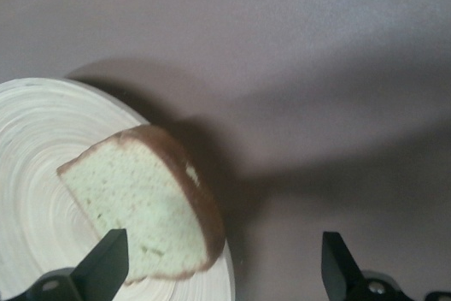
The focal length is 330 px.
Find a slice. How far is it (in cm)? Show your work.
Pixel: (146, 208)
Endpoints: (106, 138), (191, 275)
Size in the image = √((191 - 106)² + (275 - 138)²) = 161 px
True size ≈ 10.9 cm
Distance from the camera = focal length · true size / size in the image = 330 · 10.9 / 161 = 22.3 cm
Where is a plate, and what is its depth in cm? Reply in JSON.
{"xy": [17, 170], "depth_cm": 31.3}
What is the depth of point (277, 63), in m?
0.223
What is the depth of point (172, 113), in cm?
26.0
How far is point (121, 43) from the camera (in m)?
0.262
